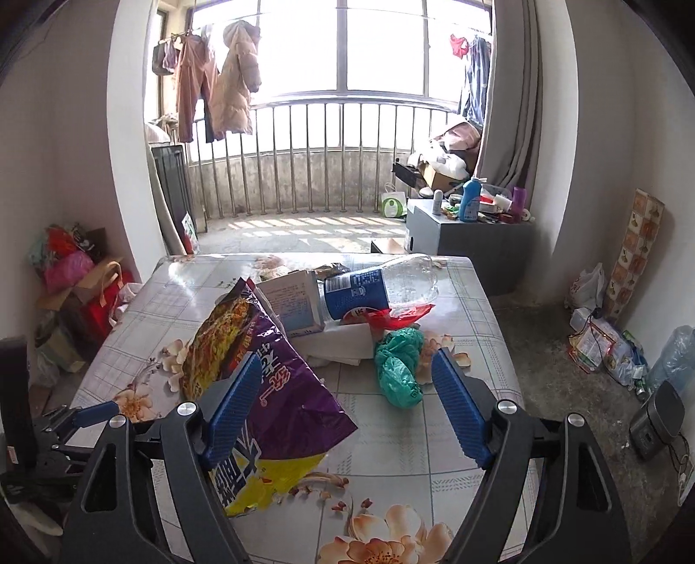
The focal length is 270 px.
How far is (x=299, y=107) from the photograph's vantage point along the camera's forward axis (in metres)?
1.906

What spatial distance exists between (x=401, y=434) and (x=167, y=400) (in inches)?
11.23

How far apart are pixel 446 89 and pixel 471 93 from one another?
646 millimetres

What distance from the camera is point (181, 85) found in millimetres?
1196

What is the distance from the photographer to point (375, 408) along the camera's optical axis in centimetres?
27.4

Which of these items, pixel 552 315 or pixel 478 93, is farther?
pixel 478 93

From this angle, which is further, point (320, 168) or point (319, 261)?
point (320, 168)

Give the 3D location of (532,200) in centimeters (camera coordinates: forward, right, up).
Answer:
(115.5, 103.9, 47.7)

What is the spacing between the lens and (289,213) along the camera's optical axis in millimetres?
2415

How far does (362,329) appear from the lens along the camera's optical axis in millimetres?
322

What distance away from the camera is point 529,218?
1.094 meters

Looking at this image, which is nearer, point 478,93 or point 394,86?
point 478,93

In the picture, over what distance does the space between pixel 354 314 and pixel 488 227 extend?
0.970m

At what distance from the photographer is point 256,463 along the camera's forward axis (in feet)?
0.475

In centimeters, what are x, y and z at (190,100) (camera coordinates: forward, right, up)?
(129.0, -108.3, 130.0)

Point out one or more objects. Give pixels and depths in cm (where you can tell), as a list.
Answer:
- clear plastic bottle (378,289)
- crumpled green plastic bag (398,362): 26.4 cm
- red wrapper (398,315): 33.9 cm
- white printed carton (293,306): 30.7 cm

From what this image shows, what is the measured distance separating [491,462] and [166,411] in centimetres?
34.3

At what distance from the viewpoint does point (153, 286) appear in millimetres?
481
